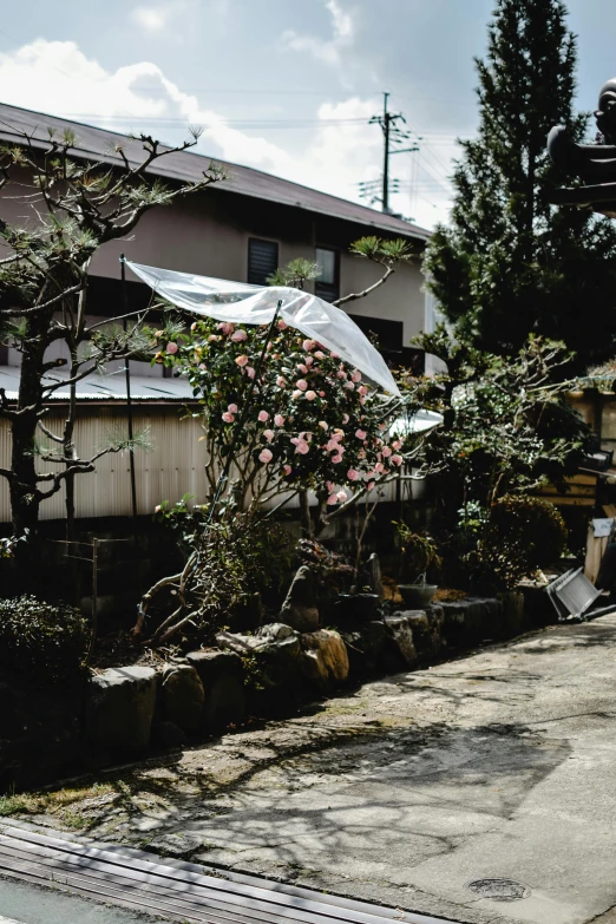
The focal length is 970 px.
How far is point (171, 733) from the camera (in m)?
7.734
